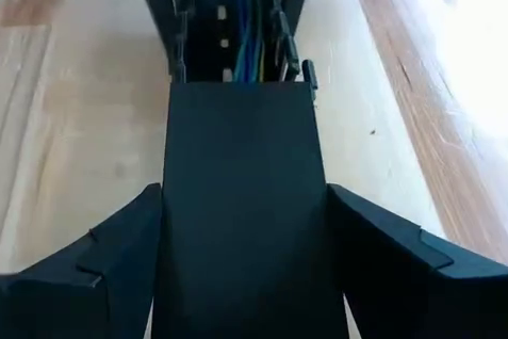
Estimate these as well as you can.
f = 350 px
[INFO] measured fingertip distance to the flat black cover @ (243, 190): 16 mm
